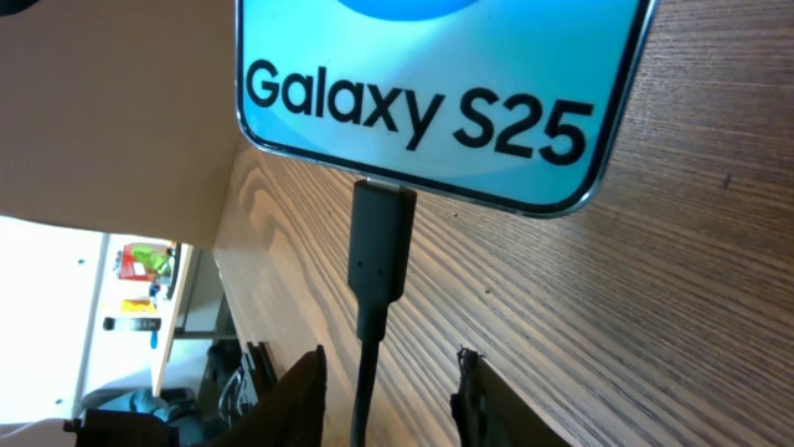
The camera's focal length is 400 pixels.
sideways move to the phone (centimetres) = right 0.9
